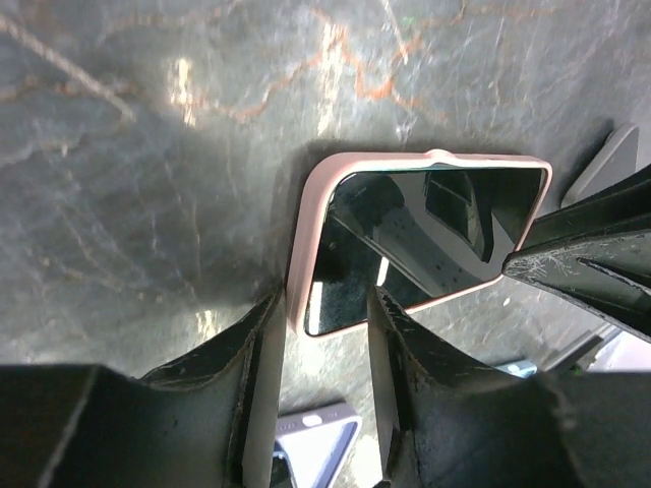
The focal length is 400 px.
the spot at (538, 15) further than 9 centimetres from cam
Yep.
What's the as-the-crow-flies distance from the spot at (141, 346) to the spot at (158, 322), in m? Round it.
0.01 metres.
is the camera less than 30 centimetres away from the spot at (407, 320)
Yep.
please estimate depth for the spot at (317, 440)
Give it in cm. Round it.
21 centimetres.
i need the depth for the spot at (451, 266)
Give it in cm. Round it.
19 centimetres.
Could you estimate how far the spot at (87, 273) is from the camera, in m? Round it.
0.11 metres.
